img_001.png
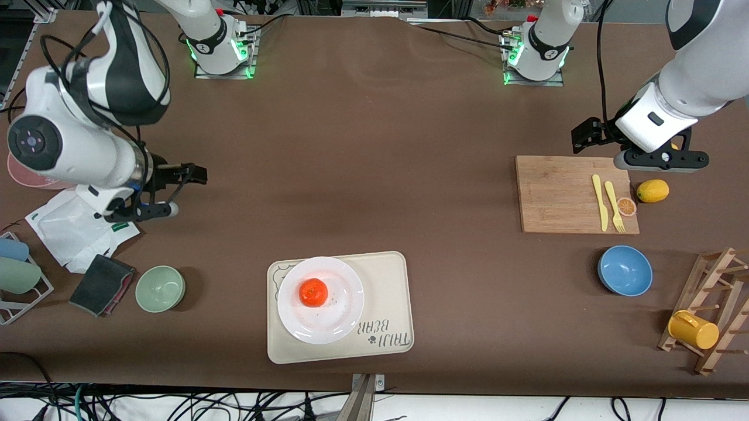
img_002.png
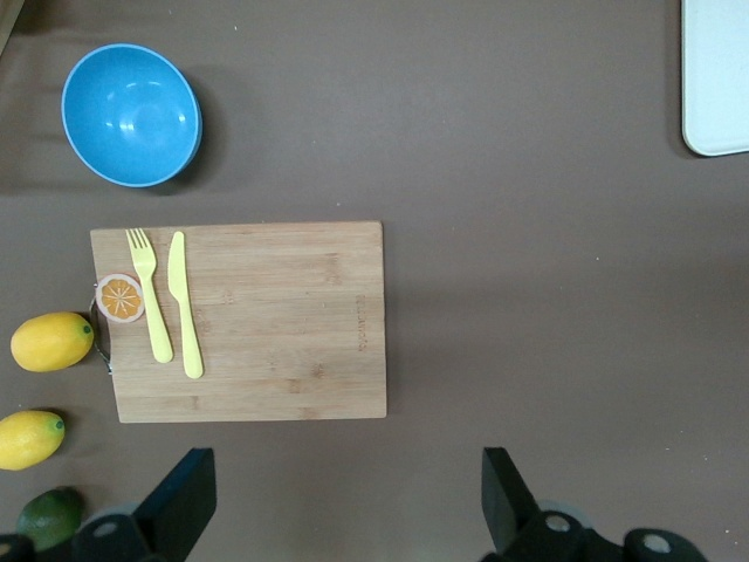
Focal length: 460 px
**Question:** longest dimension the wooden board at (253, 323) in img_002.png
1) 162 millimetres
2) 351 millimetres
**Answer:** 2)

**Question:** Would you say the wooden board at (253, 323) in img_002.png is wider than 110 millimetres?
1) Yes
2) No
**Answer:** 1)

